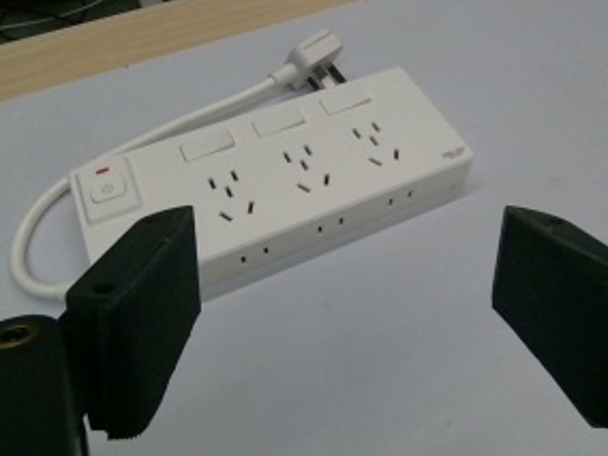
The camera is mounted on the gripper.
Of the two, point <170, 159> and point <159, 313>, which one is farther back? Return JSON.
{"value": "point <170, 159>"}
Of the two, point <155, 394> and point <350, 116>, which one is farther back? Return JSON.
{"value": "point <350, 116>"}
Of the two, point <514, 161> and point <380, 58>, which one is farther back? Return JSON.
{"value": "point <380, 58>"}
